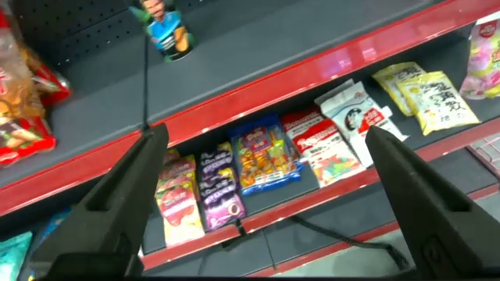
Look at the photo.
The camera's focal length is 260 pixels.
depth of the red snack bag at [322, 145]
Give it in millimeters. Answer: roughly 699 millimeters
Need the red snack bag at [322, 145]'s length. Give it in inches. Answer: roughly 6.5 inches
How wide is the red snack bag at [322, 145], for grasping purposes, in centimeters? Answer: roughly 10.8 centimeters
